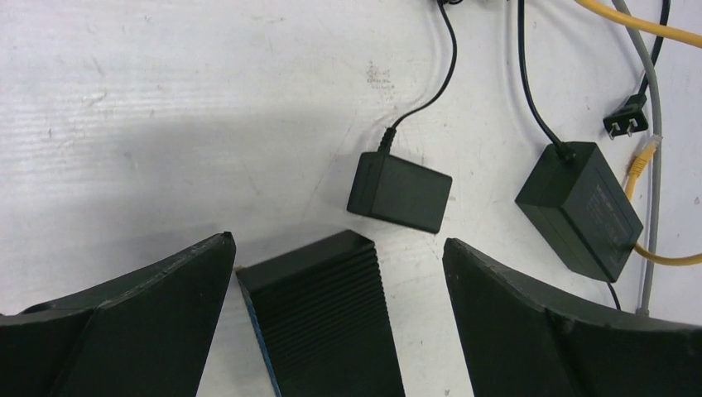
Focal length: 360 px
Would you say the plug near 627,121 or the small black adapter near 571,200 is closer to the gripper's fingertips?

small black adapter

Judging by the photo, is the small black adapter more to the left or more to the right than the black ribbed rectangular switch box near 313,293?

right

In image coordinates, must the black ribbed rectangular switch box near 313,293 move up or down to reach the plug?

up

